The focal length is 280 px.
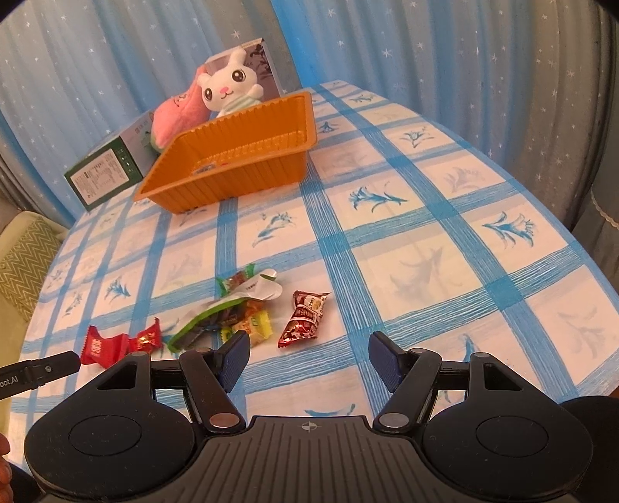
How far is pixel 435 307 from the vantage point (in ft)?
0.681

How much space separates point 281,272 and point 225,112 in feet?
1.366

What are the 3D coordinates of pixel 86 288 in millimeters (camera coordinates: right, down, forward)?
(-356, 34, 361)

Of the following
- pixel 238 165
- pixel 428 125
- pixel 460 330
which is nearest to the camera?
pixel 460 330

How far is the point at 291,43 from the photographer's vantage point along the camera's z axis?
636mm

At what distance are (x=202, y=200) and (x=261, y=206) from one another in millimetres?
98

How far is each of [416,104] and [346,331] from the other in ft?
2.577

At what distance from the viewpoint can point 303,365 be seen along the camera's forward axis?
20.8 cm

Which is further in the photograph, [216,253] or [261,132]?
[261,132]

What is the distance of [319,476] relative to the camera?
0.042 m

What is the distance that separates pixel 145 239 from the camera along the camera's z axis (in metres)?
0.393

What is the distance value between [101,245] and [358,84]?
771mm

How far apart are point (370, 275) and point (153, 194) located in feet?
0.982

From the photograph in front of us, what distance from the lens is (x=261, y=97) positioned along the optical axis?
504 millimetres

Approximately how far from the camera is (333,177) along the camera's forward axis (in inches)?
14.13

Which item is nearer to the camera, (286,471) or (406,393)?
(286,471)

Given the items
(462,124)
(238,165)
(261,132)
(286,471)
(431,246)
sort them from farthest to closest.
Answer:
(462,124) → (261,132) → (238,165) → (431,246) → (286,471)

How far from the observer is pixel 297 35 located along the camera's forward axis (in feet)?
2.048

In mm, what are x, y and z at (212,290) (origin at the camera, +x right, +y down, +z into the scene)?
(-98, 23, 285)

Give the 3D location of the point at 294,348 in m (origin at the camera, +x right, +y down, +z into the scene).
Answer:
(-0.011, 0.063, 0.219)

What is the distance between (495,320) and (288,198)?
27.0cm

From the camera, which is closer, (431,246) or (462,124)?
(431,246)

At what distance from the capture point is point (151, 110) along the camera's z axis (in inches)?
25.85
